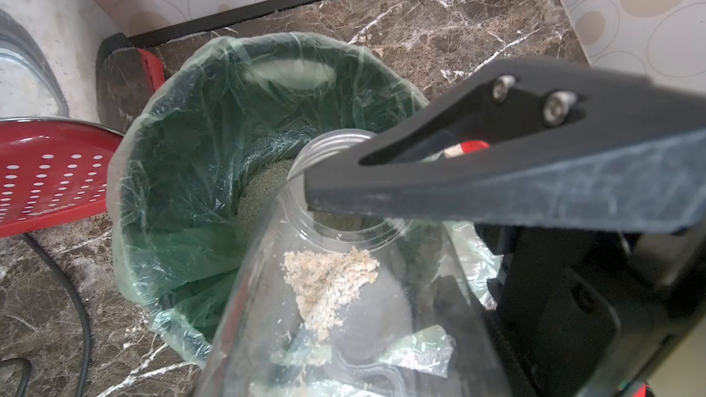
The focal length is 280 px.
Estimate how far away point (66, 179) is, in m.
0.257
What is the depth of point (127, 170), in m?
0.148
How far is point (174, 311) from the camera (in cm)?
14.6
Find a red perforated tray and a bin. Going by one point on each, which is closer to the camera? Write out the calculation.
Red perforated tray: at (27, 182), depth: about 24.0 cm
Bin: at (177, 195), depth: about 19.3 cm
Depths: 19.3 < 24.0
Closer to the camera: bin
